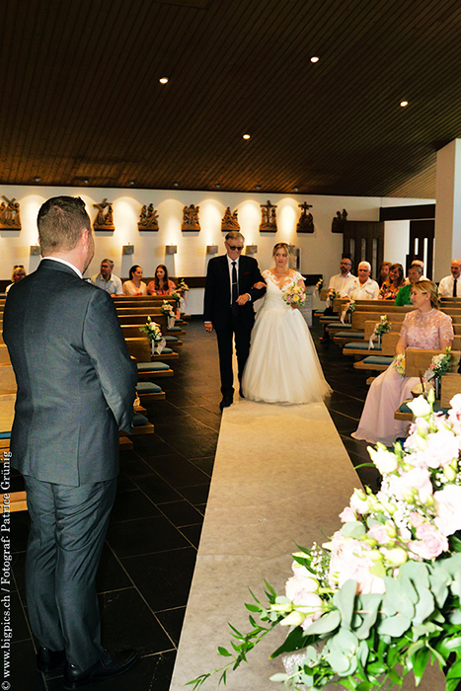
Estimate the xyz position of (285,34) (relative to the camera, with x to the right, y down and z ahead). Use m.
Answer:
(0.84, -4.72, 9.76)

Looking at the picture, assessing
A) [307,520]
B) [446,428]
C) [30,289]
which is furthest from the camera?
[307,520]

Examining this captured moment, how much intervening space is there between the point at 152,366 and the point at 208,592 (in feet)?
14.2

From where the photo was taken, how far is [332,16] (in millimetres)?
9453

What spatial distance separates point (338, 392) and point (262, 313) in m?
1.27

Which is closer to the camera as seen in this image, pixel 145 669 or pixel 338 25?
pixel 145 669

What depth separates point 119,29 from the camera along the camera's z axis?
930cm

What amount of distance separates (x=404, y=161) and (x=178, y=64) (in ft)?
23.2

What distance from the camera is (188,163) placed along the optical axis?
48.1 ft

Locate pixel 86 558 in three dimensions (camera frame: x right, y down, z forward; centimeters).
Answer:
(-48, 71, 213)

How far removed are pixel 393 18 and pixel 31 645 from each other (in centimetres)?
982

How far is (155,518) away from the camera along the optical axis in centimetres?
376

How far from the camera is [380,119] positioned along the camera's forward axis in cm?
1312

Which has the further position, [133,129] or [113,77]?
[133,129]

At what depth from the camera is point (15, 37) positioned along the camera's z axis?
362 inches

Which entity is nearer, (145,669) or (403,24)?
(145,669)

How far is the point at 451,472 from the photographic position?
3.61 ft

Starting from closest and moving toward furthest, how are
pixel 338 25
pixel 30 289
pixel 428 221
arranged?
pixel 30 289
pixel 338 25
pixel 428 221

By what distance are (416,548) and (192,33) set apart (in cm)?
993

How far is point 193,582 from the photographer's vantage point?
2998mm

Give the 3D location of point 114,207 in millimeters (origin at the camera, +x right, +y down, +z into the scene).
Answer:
(-2820, -3334, 15586)

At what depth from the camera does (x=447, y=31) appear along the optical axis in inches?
392

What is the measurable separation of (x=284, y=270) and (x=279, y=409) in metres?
1.55
